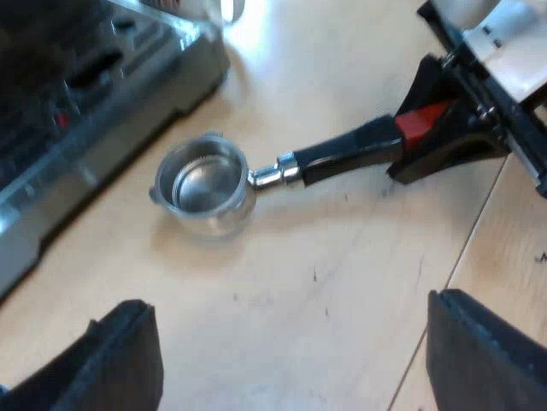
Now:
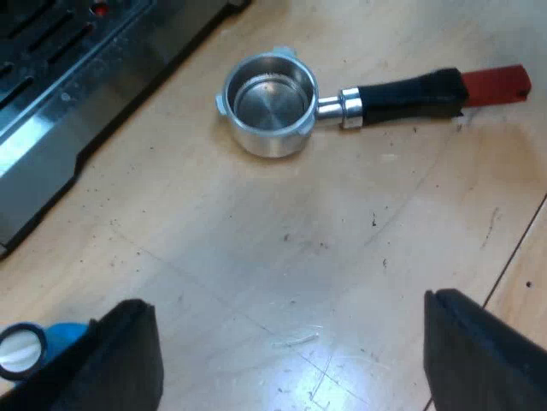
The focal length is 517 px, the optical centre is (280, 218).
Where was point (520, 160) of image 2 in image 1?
[439, 214]
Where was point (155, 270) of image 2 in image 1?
hidden
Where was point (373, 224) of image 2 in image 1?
[315, 279]
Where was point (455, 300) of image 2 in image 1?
on the gripper
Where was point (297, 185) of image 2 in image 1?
[243, 252]
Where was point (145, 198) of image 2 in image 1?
[105, 275]
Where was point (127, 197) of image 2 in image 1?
[88, 276]
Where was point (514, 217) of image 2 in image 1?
[440, 262]
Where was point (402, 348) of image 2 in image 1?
[348, 388]
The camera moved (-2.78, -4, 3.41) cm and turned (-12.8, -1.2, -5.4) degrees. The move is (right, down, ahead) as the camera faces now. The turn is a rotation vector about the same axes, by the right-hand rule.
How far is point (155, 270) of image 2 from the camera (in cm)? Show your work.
In image 1: hidden, so can't triangulate
Depth by eye ≈ 30.9 cm
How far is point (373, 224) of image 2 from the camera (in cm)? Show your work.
In image 1: (315, 279)
Lens distortion: small
Without the rotation = (315, 279) rotated by (12.8, 1.2, 5.4) degrees = (325, 167)
Shift in y = 167 − 224 = -57 px
Pixels from centre = 167 − 218 = -51 px
Depth = (focal length × move down − pixels from centre × move ahead) ÷ shift = (517 × (-4) − (-51) × 3.41) ÷ (-57) = (-2068 − (-173.91)) ÷ (-57) = -1894.09 ÷ (-57) = 33.2 cm
